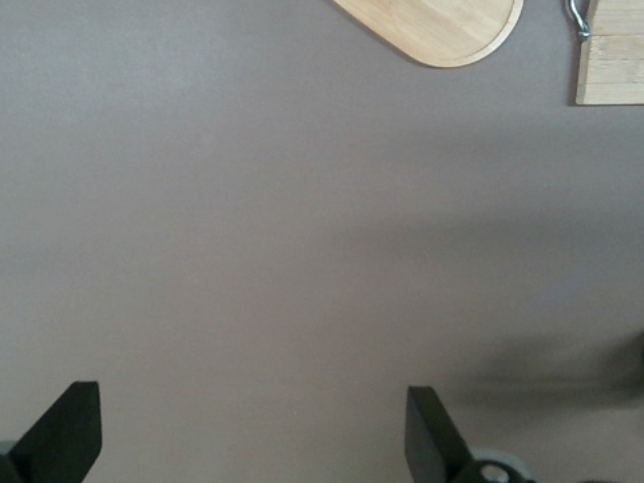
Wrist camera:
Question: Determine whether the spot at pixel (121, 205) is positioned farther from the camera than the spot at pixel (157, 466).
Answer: No

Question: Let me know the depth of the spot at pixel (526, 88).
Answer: Roughly 53.1 cm

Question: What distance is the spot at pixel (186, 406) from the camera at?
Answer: Roughly 61.9 cm

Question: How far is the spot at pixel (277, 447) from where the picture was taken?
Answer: Roughly 63.8 cm

